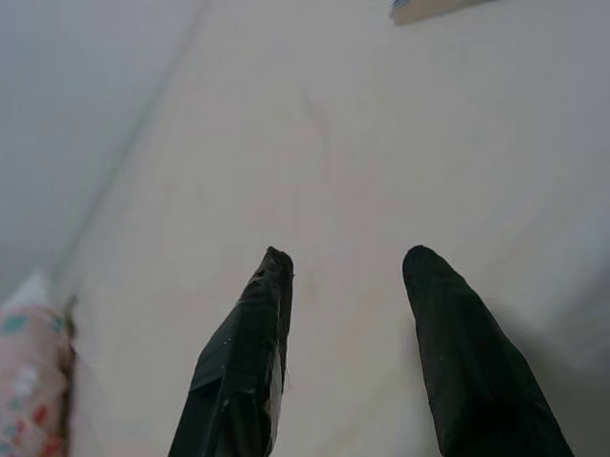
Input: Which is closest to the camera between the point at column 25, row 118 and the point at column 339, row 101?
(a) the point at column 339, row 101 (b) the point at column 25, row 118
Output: (a) the point at column 339, row 101
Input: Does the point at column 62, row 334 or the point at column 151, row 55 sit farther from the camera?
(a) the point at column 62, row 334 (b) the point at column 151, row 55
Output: (b) the point at column 151, row 55
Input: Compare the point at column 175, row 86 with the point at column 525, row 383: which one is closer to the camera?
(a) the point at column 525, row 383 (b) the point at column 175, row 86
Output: (a) the point at column 525, row 383
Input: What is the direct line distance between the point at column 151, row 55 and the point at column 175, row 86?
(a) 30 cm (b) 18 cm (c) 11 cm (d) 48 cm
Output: (c) 11 cm
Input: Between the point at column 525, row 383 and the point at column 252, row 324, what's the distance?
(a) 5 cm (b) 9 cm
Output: (a) 5 cm
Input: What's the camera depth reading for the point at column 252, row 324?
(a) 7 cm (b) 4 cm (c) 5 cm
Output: (a) 7 cm
